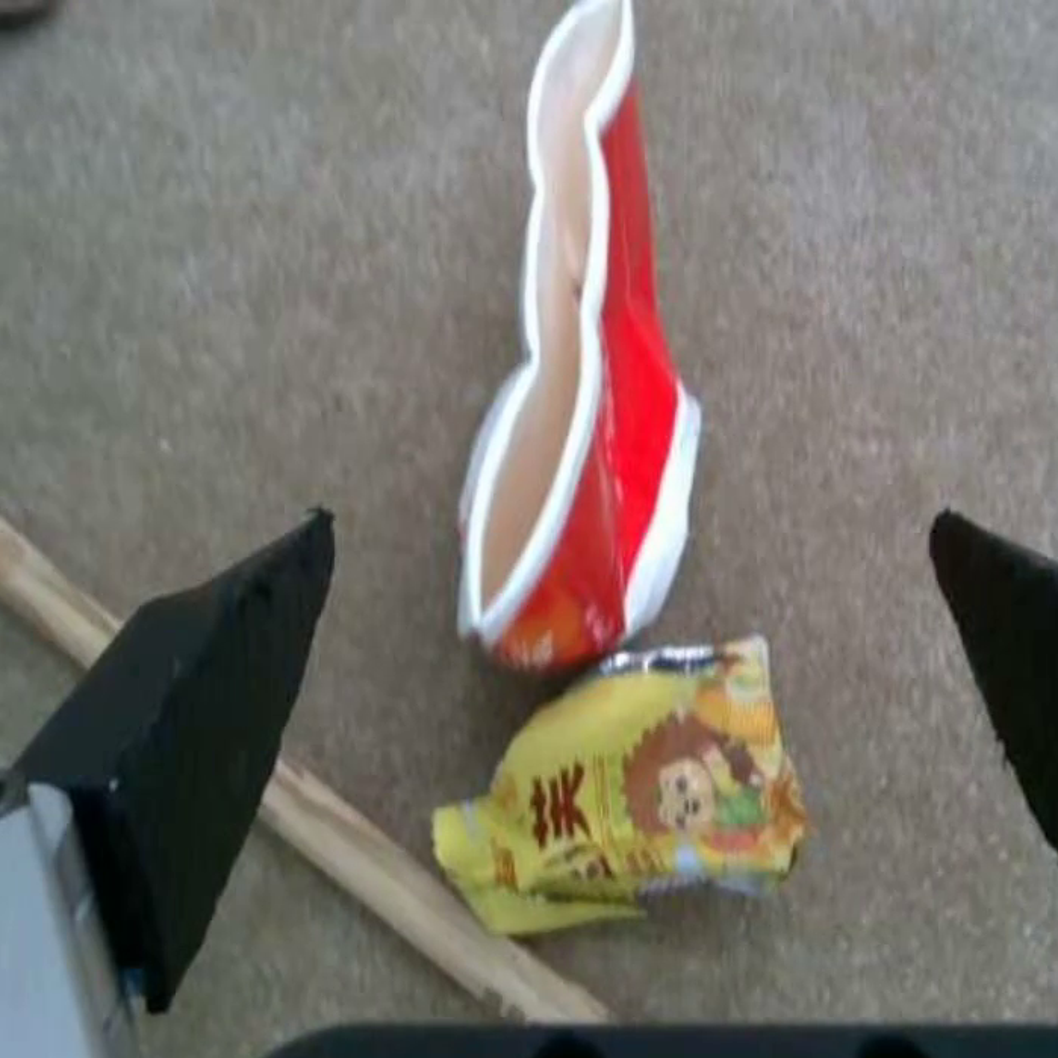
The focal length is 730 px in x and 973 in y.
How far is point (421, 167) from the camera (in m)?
0.33
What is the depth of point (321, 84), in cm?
35.1
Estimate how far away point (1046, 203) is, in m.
0.34
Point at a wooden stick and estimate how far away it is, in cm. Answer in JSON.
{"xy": [326, 830], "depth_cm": 21.6}
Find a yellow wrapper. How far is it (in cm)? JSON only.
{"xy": [648, 781], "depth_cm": 21.7}
